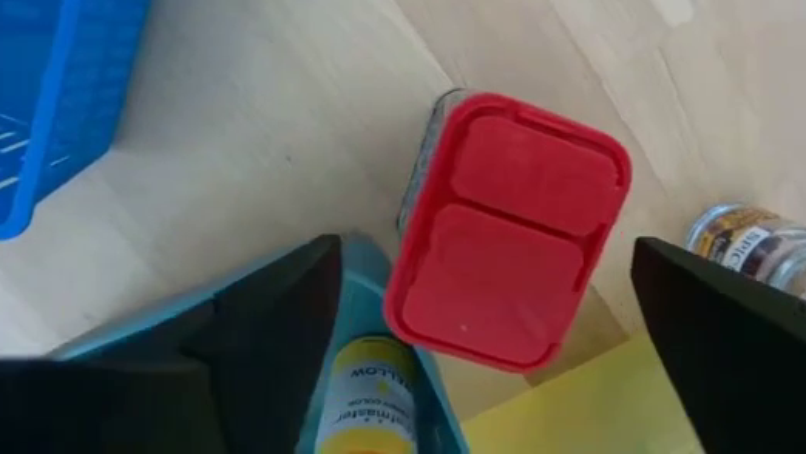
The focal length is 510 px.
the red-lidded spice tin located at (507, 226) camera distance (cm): 12.1
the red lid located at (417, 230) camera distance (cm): 12.1
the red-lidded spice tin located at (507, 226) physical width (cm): 4.7
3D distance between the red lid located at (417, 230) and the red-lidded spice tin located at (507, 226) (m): 0.022
